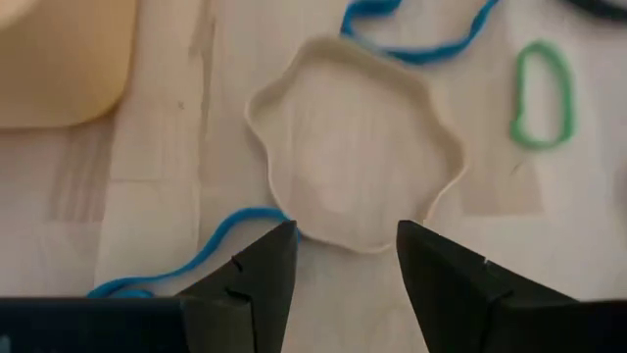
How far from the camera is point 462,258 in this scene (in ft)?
0.247

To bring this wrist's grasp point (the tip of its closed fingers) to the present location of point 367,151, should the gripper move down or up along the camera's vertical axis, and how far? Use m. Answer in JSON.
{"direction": "up", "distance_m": 0.033}

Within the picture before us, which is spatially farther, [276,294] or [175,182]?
[175,182]

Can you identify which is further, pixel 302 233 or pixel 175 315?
pixel 302 233

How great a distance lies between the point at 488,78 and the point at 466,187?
72mm

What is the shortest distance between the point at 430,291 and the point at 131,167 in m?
0.152

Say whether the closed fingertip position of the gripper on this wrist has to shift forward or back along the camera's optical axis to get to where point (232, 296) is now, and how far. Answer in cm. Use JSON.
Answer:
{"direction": "back", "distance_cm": 5.1}

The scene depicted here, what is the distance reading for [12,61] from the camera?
11.6cm

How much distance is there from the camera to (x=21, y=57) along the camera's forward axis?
0.117m

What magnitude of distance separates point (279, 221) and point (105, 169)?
93 mm

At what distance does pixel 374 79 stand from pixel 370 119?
2.5cm

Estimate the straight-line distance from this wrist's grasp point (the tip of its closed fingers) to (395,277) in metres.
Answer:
0.067

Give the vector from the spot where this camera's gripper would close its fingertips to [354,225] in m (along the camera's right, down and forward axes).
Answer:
(0.010, 0.006, 0.055)

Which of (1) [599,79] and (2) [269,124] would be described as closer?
(2) [269,124]

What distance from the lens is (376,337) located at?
6.00 inches

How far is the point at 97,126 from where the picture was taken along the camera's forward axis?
0.166 metres

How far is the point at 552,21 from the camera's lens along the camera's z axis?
0.207 m

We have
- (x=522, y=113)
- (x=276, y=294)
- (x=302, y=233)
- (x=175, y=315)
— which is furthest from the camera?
(x=522, y=113)

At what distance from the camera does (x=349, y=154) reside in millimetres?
174

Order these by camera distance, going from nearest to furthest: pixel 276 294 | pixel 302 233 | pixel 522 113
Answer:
pixel 276 294
pixel 302 233
pixel 522 113

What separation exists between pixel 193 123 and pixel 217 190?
0.131ft

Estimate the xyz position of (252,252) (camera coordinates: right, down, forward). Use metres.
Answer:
(-0.016, 0.019, 0.079)

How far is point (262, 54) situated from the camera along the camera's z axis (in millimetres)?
184

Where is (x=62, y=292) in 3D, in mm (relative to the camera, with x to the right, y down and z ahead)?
(-117, 53, 146)

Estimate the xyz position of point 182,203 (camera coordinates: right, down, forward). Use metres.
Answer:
(-0.067, 0.013, 0.160)

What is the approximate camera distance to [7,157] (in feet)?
0.519

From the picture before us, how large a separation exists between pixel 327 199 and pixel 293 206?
0.72 inches
